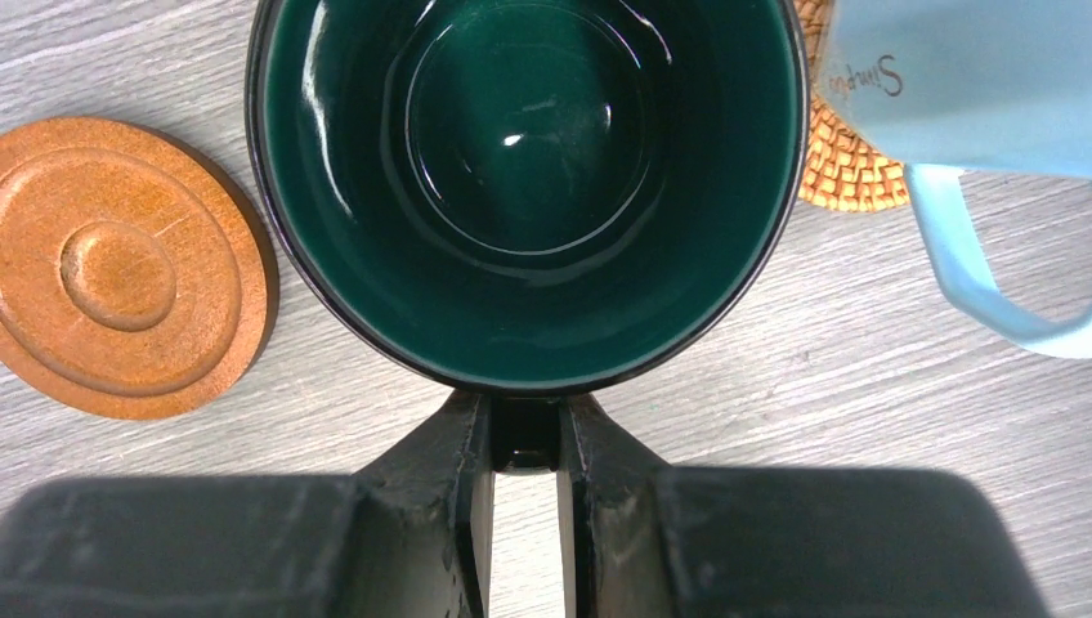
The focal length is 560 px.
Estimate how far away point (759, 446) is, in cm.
23.3
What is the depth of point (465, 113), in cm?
13.8
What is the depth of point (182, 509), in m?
0.032
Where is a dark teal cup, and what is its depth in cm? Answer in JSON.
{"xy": [528, 155], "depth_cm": 14.2}
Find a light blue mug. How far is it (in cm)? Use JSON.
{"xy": [953, 77], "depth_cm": 11.4}
